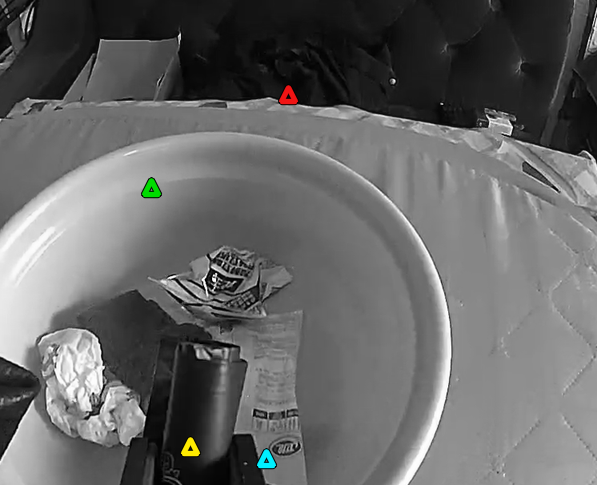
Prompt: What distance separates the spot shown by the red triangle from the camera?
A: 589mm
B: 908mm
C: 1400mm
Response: B

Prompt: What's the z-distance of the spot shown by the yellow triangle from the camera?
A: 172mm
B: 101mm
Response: B

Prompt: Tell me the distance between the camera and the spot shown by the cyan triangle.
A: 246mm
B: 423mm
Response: A

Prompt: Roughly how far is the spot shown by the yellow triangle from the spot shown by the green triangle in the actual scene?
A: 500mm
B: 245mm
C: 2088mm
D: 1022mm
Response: B

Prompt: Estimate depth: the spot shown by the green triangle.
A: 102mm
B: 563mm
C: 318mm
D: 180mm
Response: C

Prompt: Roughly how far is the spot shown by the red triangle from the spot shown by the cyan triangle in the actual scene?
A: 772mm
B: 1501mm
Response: A

